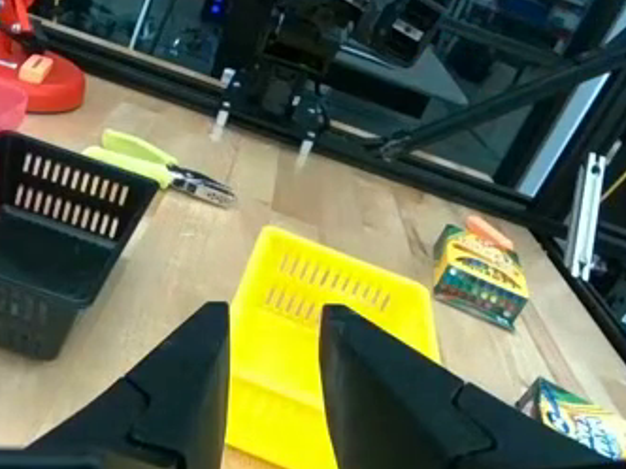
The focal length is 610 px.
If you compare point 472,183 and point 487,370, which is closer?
point 487,370

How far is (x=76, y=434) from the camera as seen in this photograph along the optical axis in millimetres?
58

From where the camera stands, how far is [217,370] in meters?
0.079

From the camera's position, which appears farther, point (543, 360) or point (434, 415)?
point (543, 360)

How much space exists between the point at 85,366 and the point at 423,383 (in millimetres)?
280

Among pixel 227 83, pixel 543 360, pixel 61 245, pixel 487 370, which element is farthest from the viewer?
pixel 227 83

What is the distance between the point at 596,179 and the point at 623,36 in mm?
159

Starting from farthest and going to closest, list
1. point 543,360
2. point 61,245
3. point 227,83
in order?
1. point 227,83
2. point 543,360
3. point 61,245

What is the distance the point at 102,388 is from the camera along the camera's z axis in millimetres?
308

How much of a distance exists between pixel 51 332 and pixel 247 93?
0.520 metres

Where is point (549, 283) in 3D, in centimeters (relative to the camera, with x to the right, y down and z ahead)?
(24.5, 5.2, 69.2)

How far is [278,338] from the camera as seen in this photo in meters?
0.403

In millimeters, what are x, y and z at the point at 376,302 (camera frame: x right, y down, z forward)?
(40, 45, 418)

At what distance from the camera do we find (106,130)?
59.6 cm

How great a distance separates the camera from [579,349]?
574 mm

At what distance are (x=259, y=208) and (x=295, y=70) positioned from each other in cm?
22.9

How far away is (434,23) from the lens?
0.581 m

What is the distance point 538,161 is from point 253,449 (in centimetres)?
66.7

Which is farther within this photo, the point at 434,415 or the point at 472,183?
the point at 472,183

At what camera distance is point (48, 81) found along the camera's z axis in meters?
0.575

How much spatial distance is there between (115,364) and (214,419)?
272 mm

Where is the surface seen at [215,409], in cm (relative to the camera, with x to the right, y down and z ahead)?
(-1.3, 2.3, 7.9)

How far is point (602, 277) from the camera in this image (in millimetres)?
851
